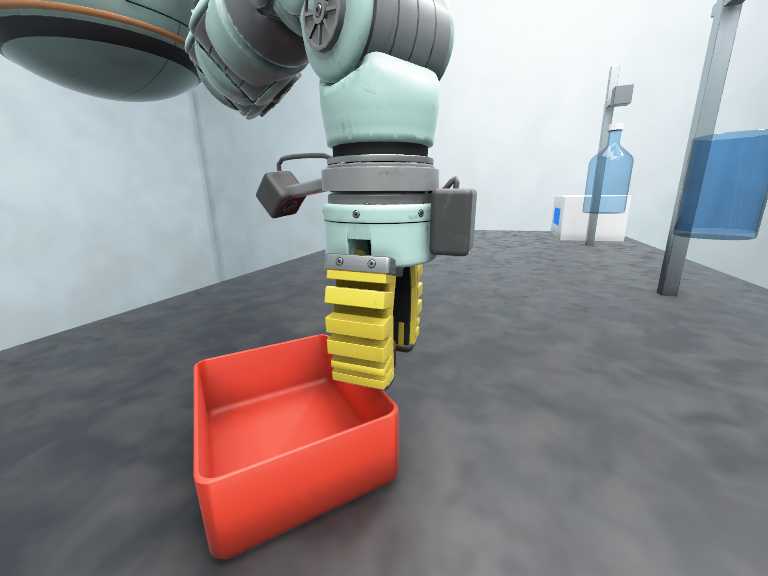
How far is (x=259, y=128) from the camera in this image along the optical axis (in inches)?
112.65

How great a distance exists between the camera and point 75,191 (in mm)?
2236

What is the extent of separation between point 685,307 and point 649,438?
1.376ft

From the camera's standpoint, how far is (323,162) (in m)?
2.75

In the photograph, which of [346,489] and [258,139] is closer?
[346,489]

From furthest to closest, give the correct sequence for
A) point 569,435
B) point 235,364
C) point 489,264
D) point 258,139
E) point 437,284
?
point 258,139 > point 489,264 > point 437,284 > point 235,364 > point 569,435

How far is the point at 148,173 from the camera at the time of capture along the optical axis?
2.68 metres

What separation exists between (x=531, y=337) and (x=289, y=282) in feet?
1.74

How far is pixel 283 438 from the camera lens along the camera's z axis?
269 millimetres

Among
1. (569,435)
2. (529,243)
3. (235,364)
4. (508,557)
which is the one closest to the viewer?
(508,557)

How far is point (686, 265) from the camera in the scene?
857mm

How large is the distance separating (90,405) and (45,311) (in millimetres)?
2610

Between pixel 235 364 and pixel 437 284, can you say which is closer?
pixel 235 364

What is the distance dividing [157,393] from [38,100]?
2.81 m

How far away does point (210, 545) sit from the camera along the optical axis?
0.582 feet

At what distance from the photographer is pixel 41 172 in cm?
206.6

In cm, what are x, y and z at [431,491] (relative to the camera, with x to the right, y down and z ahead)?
(3.2, 13.5, 22.1)

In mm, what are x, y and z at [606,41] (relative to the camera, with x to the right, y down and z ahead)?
(1308, -1449, 1962)

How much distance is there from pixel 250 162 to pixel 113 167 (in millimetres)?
982

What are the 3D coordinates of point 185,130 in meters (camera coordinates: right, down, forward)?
(-1.759, -1.396, 2.958)

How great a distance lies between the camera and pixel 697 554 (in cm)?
18.0

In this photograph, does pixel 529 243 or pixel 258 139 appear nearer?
pixel 529 243

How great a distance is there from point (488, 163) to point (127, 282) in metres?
2.86
